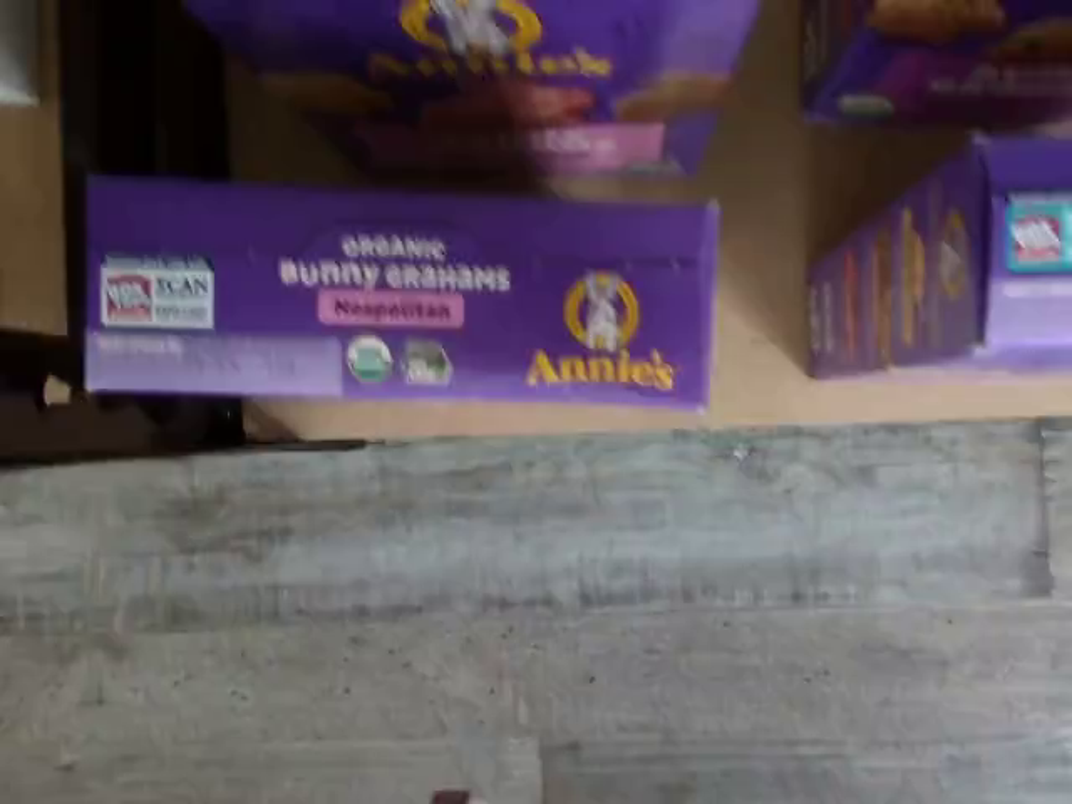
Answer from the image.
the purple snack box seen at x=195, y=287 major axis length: 13.4 centimetres
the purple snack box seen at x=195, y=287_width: 4.4 centimetres
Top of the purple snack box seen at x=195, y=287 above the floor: 28.0 centimetres
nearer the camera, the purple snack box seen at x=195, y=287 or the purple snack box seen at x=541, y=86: the purple snack box seen at x=195, y=287
